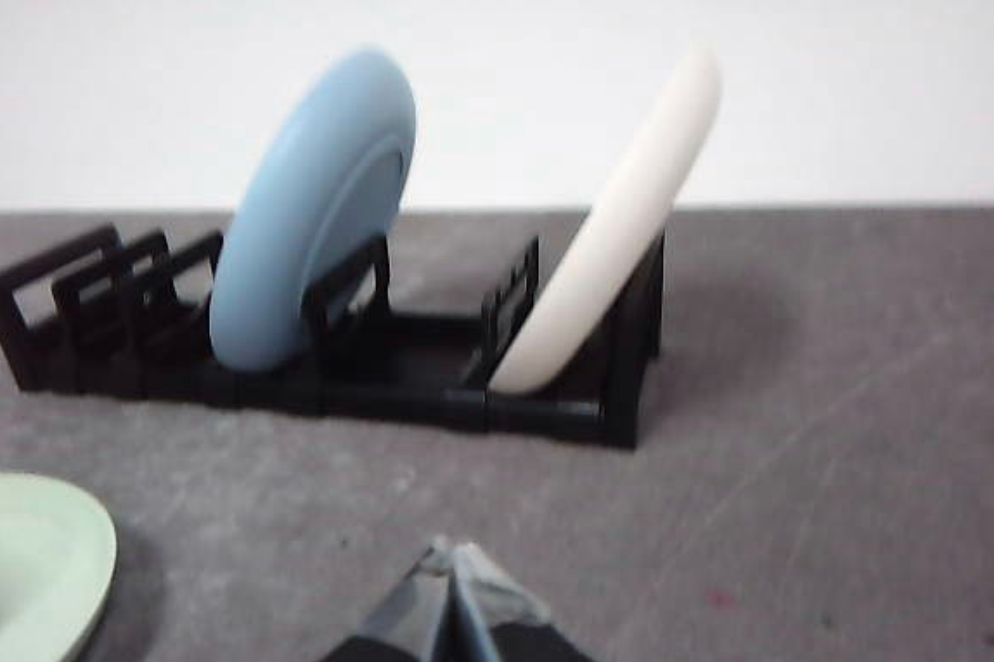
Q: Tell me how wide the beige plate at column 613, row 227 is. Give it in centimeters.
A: ~3.0 cm
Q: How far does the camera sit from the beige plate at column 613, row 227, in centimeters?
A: ~31.8 cm
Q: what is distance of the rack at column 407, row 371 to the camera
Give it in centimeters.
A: ~48.4 cm
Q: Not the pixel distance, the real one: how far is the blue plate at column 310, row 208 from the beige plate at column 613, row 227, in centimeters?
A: ~14.2 cm
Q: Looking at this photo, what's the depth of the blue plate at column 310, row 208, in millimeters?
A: ~367 mm
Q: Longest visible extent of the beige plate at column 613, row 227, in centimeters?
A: ~16.5 cm
